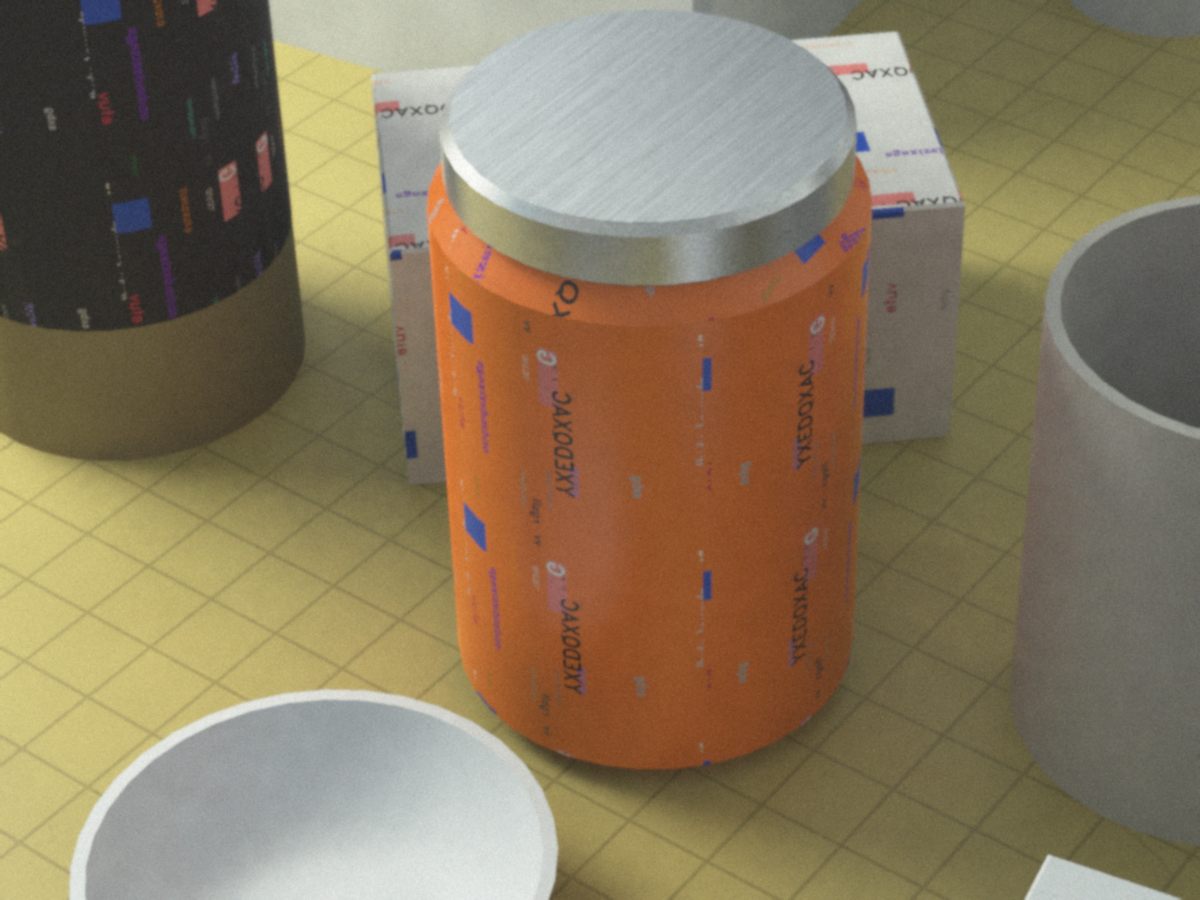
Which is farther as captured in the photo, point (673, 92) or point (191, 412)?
point (191, 412)

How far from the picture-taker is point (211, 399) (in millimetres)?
716

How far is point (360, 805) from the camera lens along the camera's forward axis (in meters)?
0.612

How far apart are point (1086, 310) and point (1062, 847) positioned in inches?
4.46

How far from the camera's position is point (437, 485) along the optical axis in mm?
708

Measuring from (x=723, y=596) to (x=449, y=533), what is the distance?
4.64 inches

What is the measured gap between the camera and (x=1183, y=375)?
63.4 centimetres

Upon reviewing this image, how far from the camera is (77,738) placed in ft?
2.105

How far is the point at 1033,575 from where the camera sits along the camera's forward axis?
607 millimetres

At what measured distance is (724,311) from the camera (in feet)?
1.802

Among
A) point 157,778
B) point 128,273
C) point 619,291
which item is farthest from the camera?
point 128,273

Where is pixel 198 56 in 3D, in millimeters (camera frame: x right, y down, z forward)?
(-92, -90, 660)

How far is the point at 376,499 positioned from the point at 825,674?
5.22 inches

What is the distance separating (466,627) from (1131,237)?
0.166 m

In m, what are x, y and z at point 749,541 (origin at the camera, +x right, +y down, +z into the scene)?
(0.030, 0.019, 0.587)

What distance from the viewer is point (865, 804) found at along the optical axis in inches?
24.41

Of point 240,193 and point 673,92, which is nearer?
point 673,92

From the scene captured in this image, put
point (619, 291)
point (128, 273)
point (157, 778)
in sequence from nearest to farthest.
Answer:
point (619, 291) < point (157, 778) < point (128, 273)

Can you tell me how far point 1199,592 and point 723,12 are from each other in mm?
287

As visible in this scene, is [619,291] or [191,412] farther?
[191,412]

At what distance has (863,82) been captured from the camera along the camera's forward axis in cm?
71.6

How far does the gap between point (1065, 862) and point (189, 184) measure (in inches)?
11.03

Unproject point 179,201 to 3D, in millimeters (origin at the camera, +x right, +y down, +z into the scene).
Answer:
(-99, -58, 678)
